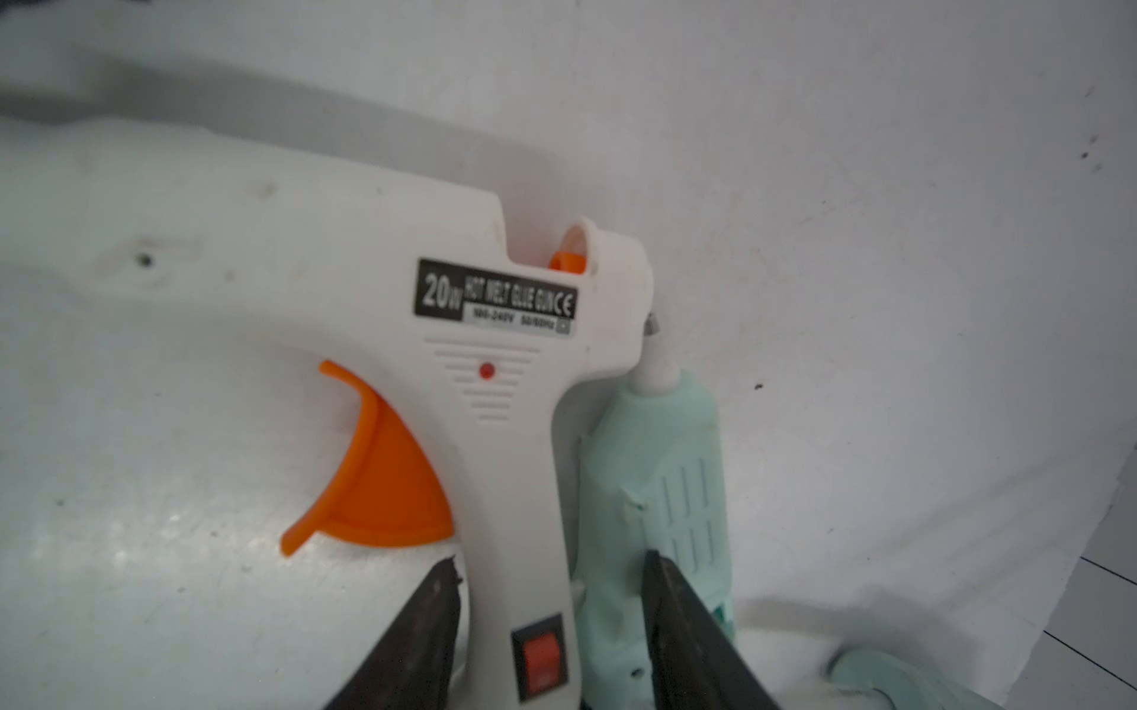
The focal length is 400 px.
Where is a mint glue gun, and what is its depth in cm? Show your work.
Position in the image: (670, 442)
Edge pixels: (578, 514), (725, 505)
Size in the image = sqrt((725 - 578)^2 + (514 - 505)^2) = 147 px
True size: about 3.7 cm
Distance from the camera = focal length * true size / size in the image = 400 * 3.7 / 147 = 10.1 cm
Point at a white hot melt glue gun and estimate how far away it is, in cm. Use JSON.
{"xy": [369, 276], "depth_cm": 6.3}
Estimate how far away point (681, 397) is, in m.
0.096
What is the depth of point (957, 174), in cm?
13.1
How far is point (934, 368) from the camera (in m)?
0.152
